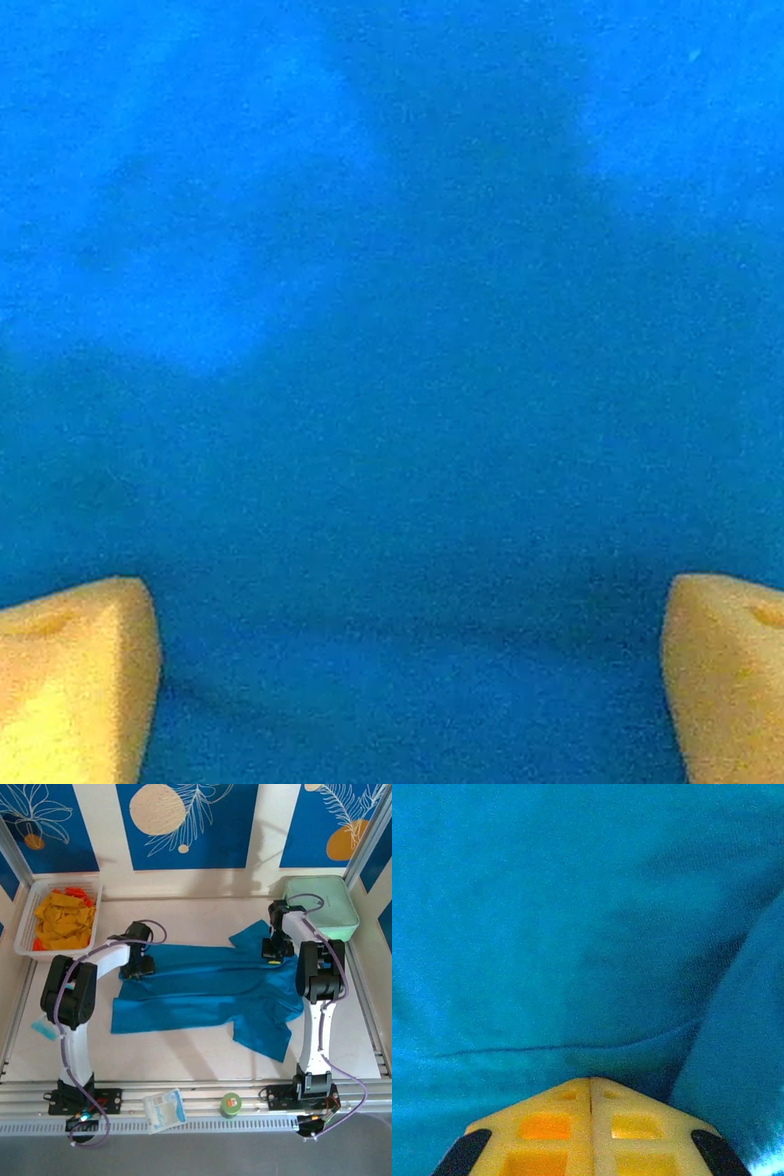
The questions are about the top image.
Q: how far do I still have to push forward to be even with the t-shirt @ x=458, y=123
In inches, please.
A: The t-shirt @ x=458, y=123 is 0.6 in ahead.
